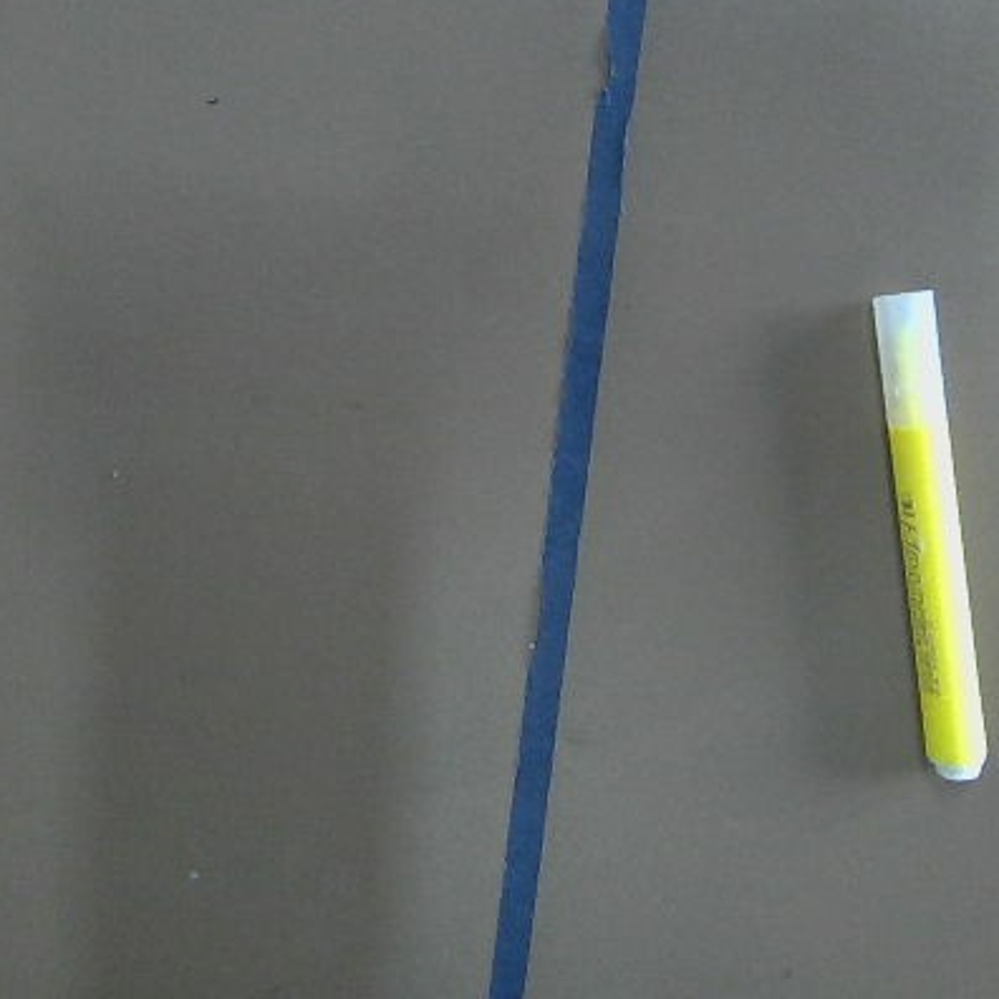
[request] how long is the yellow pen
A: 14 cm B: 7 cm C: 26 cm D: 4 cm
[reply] A
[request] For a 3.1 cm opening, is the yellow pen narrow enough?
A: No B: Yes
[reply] B
